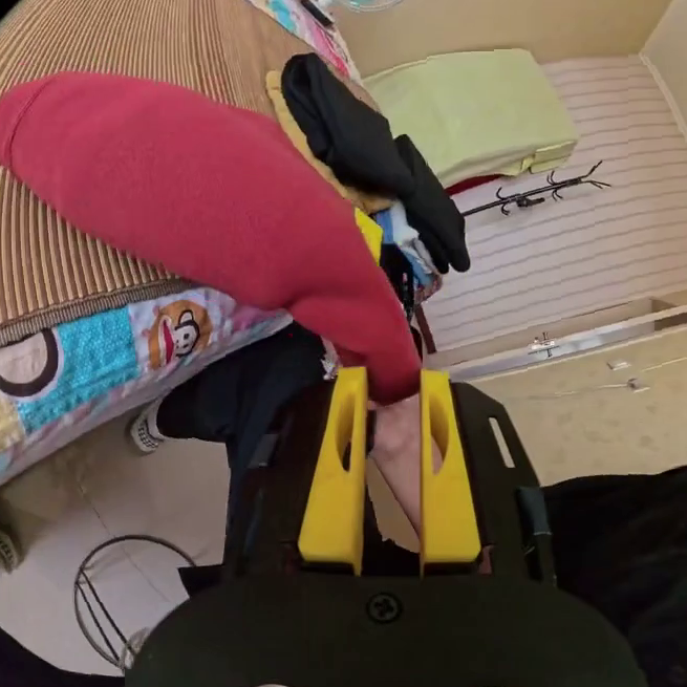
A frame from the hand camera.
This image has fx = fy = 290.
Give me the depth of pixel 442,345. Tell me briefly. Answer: In camera coordinates, pixel 442,345 has a depth of 8.3 ft.
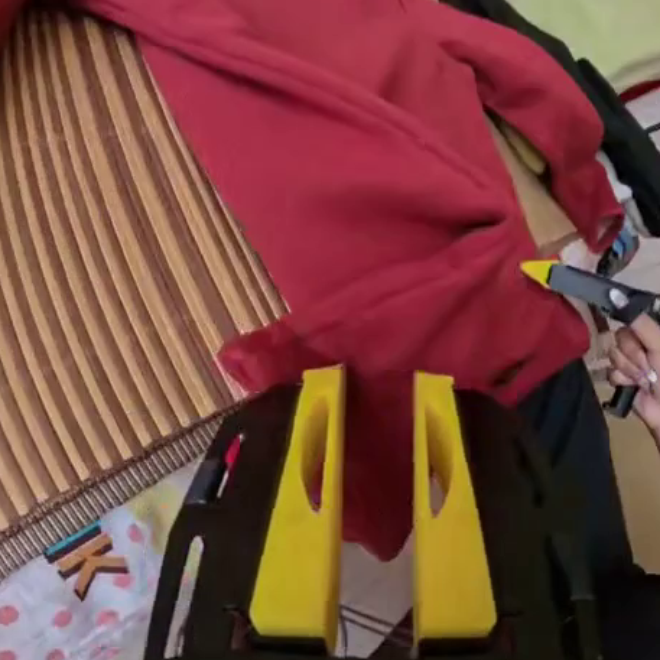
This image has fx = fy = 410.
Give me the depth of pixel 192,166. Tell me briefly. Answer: In camera coordinates, pixel 192,166 has a depth of 0.6 ft.
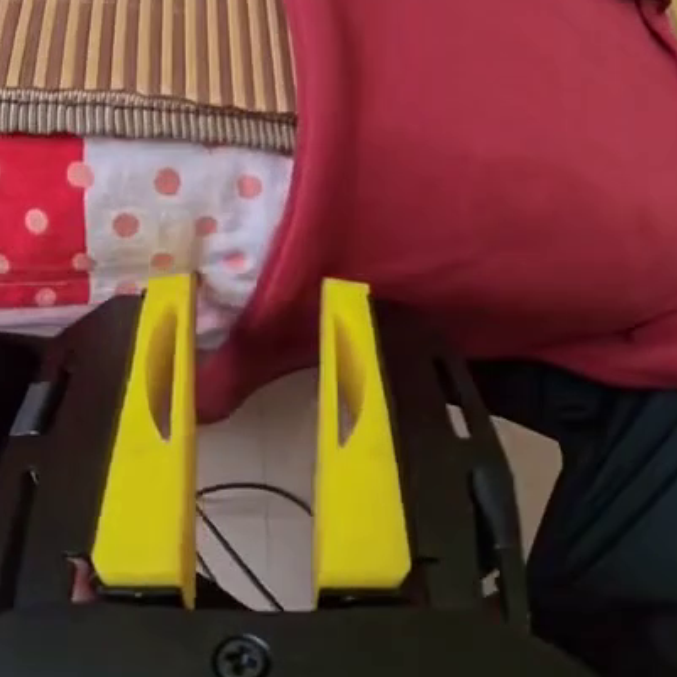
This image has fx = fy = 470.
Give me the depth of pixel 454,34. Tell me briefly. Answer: In camera coordinates, pixel 454,34 has a depth of 0.6 ft.
